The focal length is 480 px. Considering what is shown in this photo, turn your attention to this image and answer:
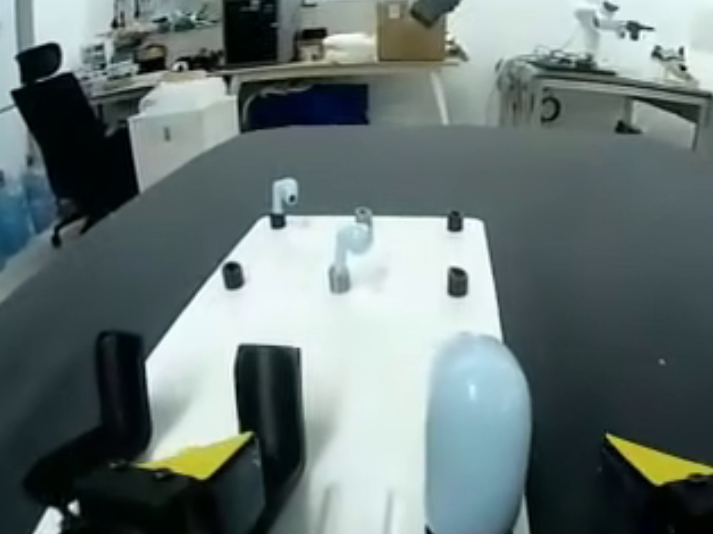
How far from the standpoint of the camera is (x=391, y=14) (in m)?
2.208

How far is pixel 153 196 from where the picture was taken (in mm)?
450

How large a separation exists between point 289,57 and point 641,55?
2.041m

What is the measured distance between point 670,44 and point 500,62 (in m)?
1.165

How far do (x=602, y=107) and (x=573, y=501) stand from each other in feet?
10.507

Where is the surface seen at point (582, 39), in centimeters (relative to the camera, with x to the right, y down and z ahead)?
(123.8, -131.0, 228.4)

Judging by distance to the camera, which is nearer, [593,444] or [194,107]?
[593,444]

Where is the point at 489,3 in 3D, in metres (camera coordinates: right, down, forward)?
(0.752, -1.611, 2.518)

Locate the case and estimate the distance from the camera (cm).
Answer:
[475,430], 9.2 cm

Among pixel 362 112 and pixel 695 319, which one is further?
pixel 362 112

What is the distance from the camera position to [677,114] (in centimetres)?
218.9

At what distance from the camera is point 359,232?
236 millimetres

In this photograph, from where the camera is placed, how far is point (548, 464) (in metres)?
0.147

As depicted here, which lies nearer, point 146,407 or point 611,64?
point 146,407

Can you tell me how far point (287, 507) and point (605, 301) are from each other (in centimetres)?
19.5

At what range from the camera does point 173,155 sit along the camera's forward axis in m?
2.124

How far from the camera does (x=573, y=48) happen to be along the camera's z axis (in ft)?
8.222

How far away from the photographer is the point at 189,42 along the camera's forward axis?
117.85 inches
